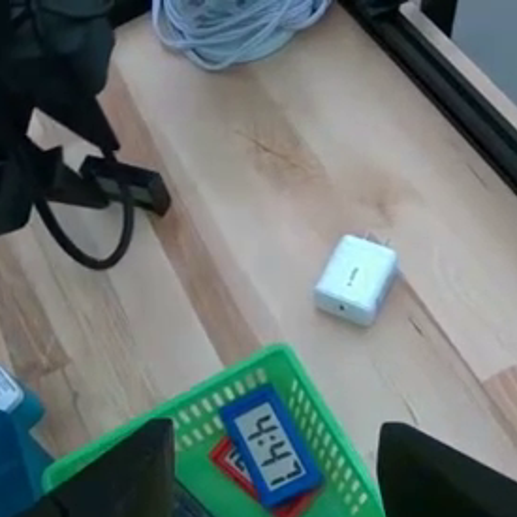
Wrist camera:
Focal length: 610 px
measured depth of the green tray:
34.1 centimeters
width (the blue clock):
3.3 centimeters
max dimension of the blue clock:
6.2 centimeters
